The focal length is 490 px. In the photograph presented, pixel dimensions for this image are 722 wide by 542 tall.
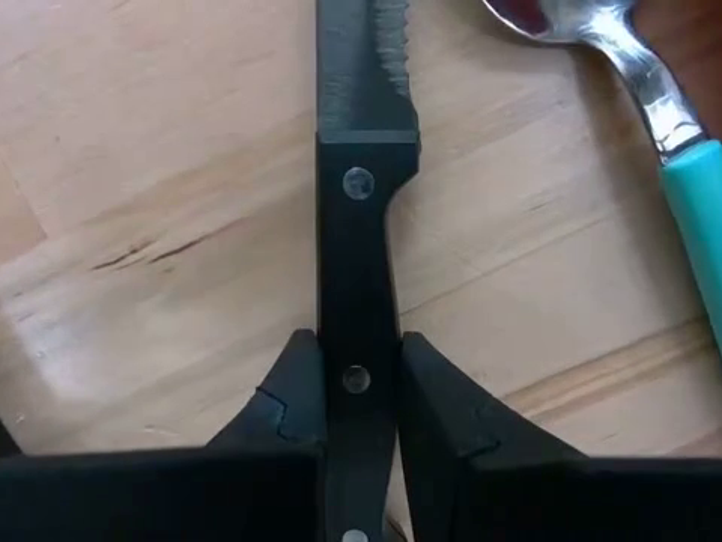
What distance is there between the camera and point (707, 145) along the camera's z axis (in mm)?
91

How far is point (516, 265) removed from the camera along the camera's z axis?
0.329 ft

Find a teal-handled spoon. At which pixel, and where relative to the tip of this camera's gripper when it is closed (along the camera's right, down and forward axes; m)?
(709, 241), offset (0.061, -0.025, -0.017)

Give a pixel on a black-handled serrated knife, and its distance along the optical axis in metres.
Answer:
(352, 106), 0.087 metres

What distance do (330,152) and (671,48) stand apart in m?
0.066

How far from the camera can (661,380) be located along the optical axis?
0.108 metres

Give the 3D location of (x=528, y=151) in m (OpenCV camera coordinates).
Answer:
(0.032, -0.023, 0.095)

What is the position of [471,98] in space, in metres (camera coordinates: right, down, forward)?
(0.020, -0.032, 0.092)

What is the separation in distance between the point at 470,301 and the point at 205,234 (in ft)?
0.182

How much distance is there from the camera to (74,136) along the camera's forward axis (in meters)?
0.090

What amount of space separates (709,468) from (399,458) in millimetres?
73

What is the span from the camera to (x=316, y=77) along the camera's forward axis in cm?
8.8

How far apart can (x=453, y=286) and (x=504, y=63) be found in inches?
1.68

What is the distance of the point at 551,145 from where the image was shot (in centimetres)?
9.5

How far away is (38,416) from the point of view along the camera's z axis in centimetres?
10.2

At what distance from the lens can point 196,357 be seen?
0.332 ft

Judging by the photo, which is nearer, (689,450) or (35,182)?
(35,182)
